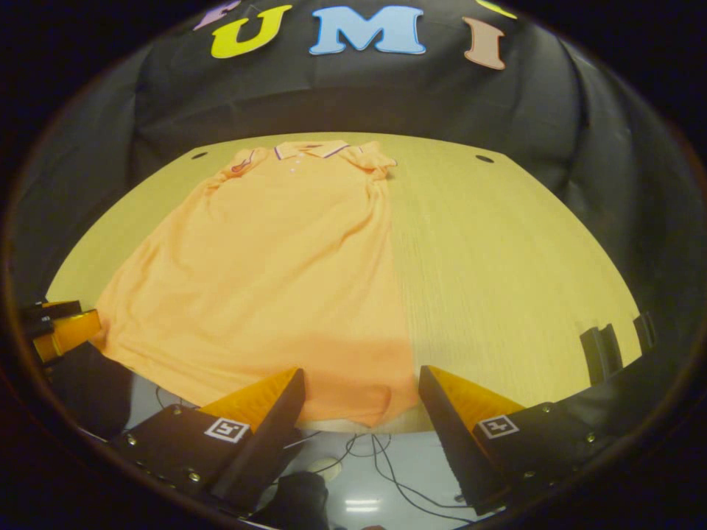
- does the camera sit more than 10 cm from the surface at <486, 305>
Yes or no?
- yes
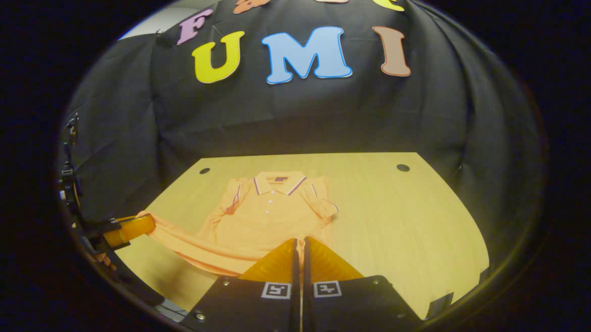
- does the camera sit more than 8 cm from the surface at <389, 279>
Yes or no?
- yes
